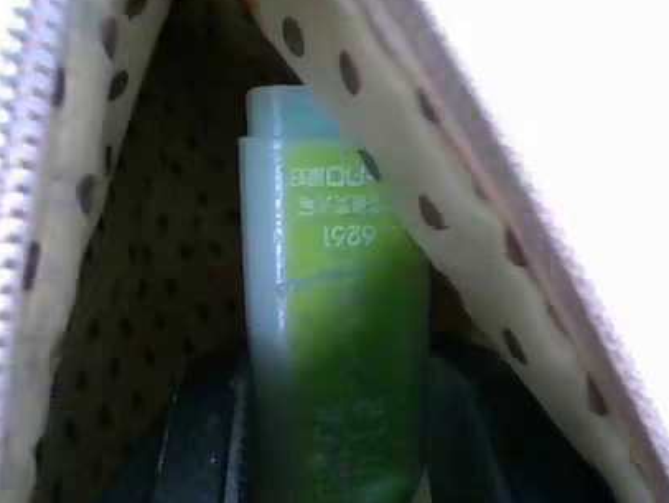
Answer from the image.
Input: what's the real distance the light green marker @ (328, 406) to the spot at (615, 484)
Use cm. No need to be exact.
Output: approx 3 centimeters
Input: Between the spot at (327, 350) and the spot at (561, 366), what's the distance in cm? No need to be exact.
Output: Straight line: 3 centimeters.
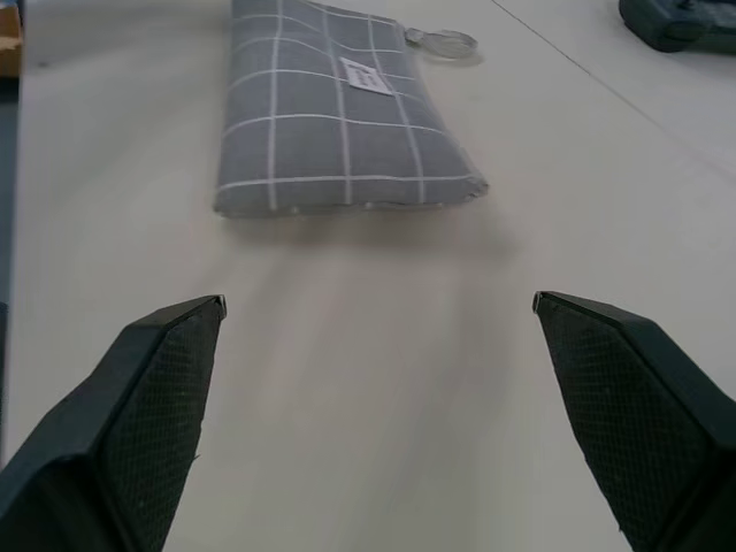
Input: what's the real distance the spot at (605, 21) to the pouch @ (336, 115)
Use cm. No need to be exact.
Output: approx 42 centimeters
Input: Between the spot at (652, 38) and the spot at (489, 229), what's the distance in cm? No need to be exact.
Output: Straight line: 34 centimeters.
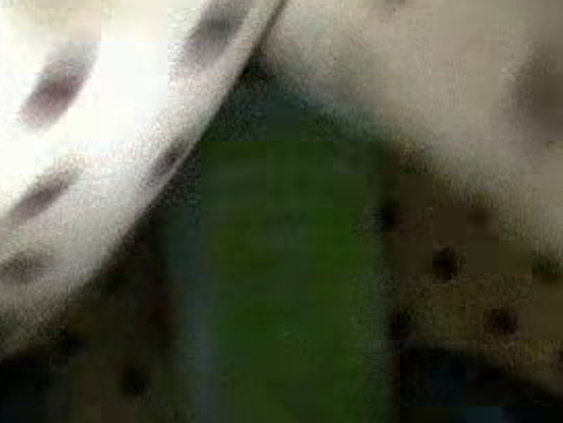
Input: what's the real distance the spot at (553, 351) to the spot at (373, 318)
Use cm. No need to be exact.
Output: approx 2 centimeters
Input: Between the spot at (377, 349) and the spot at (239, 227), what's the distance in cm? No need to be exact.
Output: Straight line: 2 centimeters.
